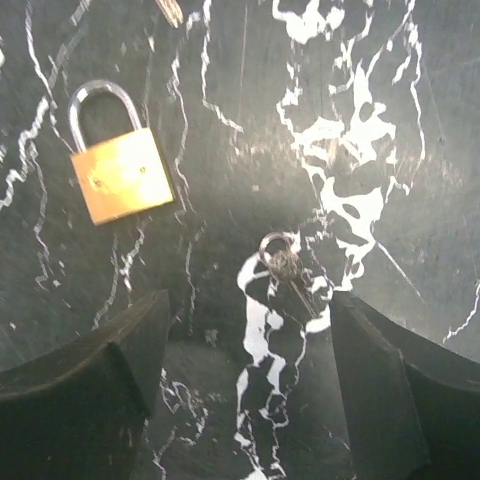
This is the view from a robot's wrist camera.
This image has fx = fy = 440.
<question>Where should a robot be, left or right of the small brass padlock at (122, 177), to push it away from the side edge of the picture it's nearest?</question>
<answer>left</answer>
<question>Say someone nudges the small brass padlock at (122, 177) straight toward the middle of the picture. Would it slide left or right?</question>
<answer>right</answer>
